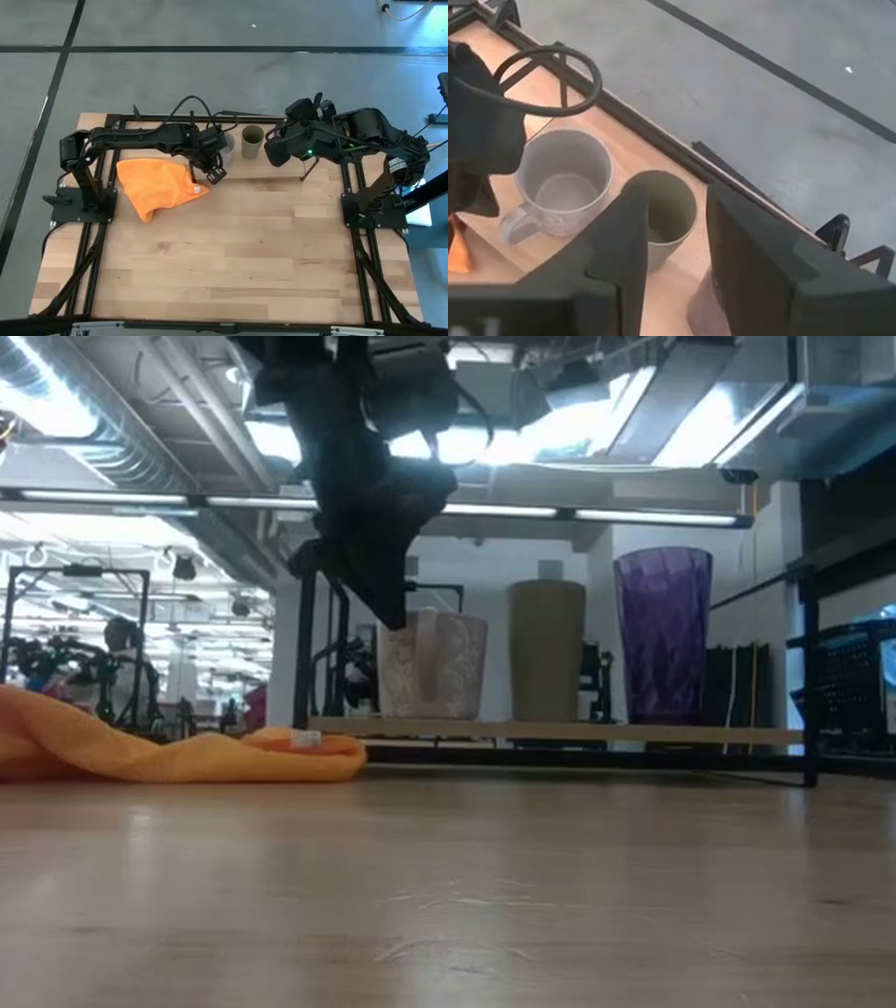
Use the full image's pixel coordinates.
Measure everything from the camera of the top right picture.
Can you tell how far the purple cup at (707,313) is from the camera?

40.3 cm.

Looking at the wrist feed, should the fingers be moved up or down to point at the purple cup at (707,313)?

Down.

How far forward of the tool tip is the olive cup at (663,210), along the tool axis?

25.8 cm.

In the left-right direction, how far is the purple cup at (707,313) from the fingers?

5.1 cm right.

